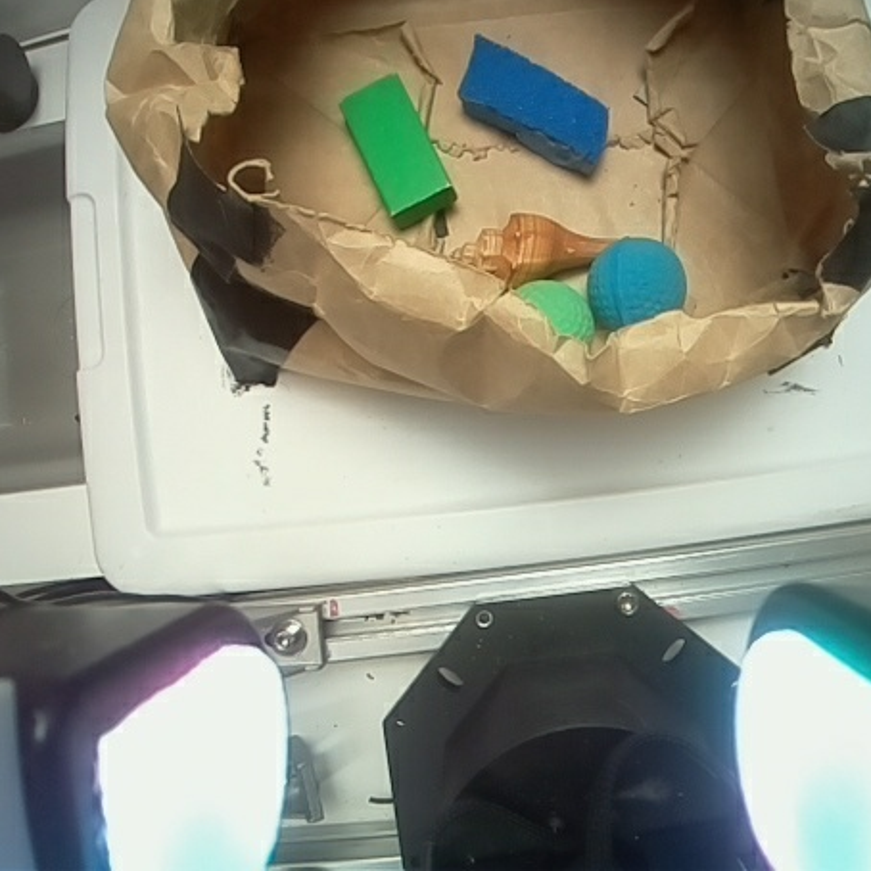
Q1. The green block near (398, 148) is fixed in place; which horizontal direction should the blue block near (534, 104) be shifted to reach it?
A1. Left.

Q2. Is the width of the green block near (398, 148) greater than 10 mm? Yes or no?
A2. Yes.

